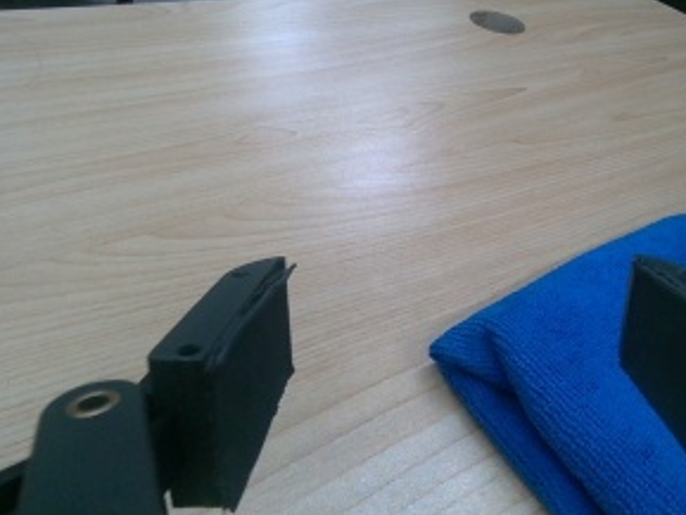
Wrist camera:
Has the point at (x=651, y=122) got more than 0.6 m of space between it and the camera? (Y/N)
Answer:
N
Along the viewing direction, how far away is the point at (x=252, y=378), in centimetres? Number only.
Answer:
7.8
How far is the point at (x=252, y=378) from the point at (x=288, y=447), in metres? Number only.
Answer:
0.090
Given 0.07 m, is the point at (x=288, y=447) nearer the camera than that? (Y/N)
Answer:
N
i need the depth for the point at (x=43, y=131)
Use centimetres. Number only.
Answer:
26.3
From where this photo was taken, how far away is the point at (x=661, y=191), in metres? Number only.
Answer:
0.272
